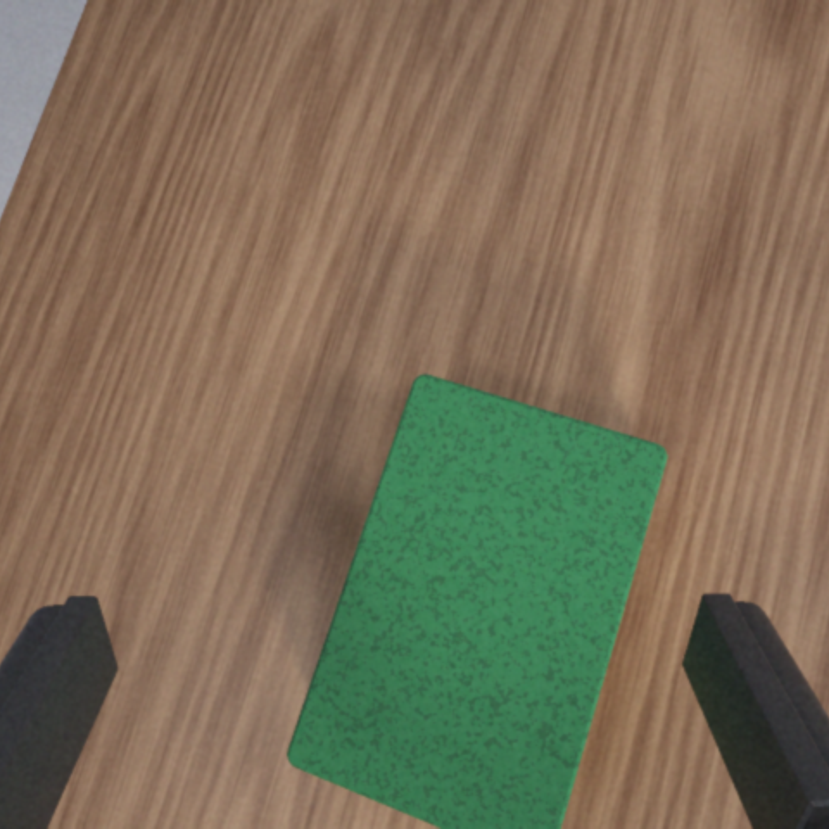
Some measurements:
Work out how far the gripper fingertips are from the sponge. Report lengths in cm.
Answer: roughly 4.9 cm
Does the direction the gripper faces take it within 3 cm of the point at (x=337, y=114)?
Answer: no
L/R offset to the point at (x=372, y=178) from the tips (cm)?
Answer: About 1.0 cm left.
